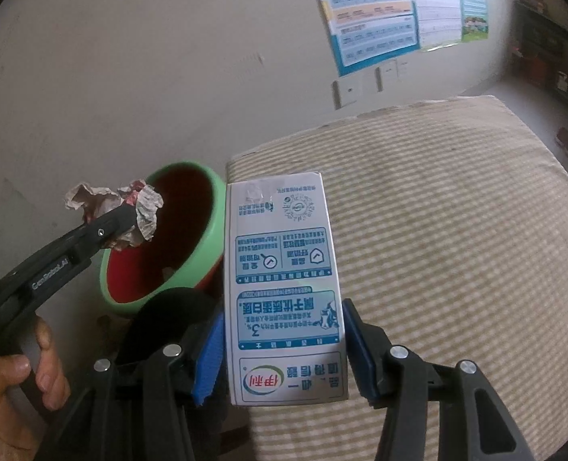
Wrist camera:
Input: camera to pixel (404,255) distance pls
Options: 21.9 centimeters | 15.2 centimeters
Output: 21.9 centimeters
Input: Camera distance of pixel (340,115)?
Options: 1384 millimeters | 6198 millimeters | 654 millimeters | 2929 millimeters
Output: 654 millimeters
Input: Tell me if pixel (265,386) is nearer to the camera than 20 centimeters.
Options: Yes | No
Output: Yes
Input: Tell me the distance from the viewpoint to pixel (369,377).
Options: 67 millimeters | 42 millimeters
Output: 67 millimeters
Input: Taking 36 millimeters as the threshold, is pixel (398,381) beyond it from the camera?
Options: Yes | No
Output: Yes
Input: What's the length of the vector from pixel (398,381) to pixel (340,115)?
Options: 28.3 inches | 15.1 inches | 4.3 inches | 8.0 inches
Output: 28.3 inches
